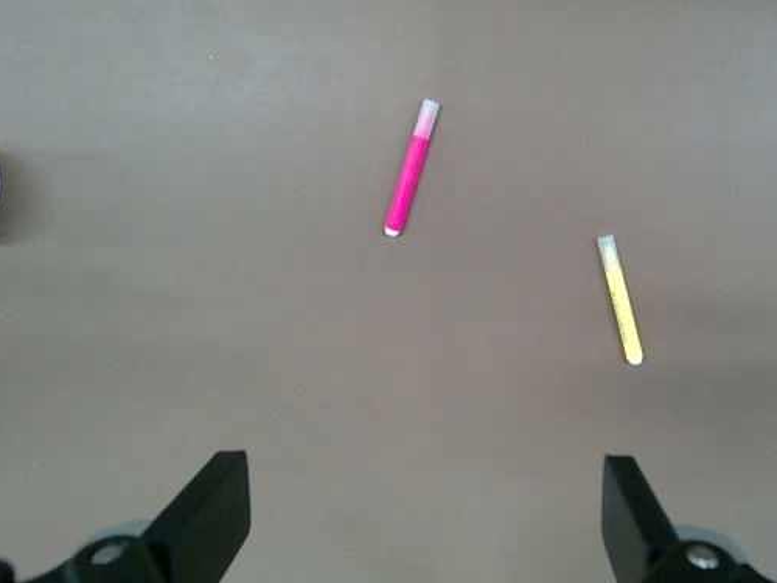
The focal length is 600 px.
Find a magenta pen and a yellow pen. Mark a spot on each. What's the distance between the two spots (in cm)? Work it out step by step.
Magenta pen: pixel (397, 216), depth ≈ 57.9 cm
Yellow pen: pixel (608, 243), depth ≈ 58.8 cm
Difference in the image plane ≈ 20.7 cm
Depth difference = 58.8 - 57.9 = 0.9 cm
Total distance = √(difference in the image plane² + depth difference²) = √(20.7² + 0.9²) = 20.7 cm
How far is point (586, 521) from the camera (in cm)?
63.5
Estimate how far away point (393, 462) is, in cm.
62.8
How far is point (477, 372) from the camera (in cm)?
61.2
